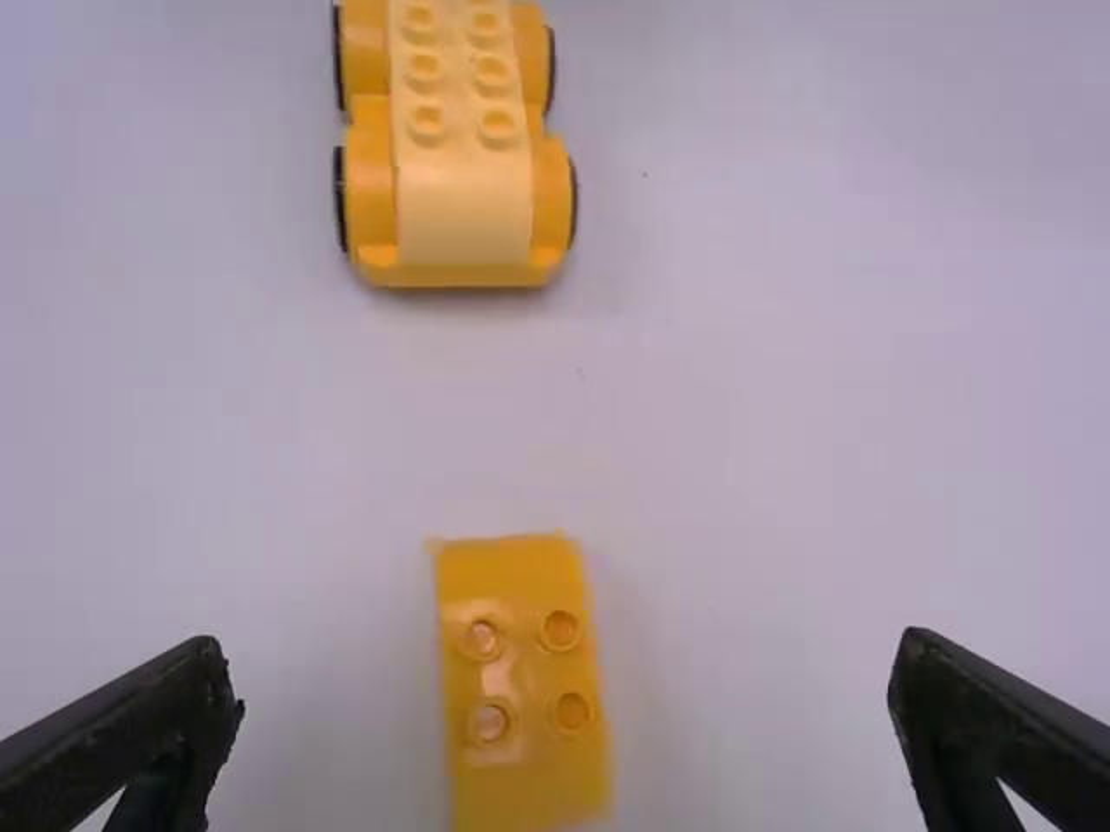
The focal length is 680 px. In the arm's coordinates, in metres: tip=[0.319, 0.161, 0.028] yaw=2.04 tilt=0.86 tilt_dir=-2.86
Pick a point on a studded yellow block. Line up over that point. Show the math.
Studded yellow block: pixel (524, 687)
Going straight down, the gripper lands at: (517, 680)
Offset right in the picture ≈ 0.002 m
Offset up in the picture ≈ -0.001 m
Picture right, in the arm's axes = (cos(yaw), sin(yaw)) = (cos(2.04), sin(2.04)) = (-0.452, 0.892)
Picture up, in the arm's axes = (-sin(yaw), cos(yaw)) = (-0.892, -0.452)
Move = offset right × picture right + offset up × picture up = 0.002 × (-0.452, 0.892) + (-0.001) × (-0.892, -0.452) = (0.000, 0.002) m
Goal = tip + move = (0.319, 0.161) + (0.000, 0.002) = (0.319, 0.163) m
Length of the move = √(0.000² + 0.002²) = 0.002 m
Lined up before the move (within 0.02 m)? 0.002 < 0.02, so yes
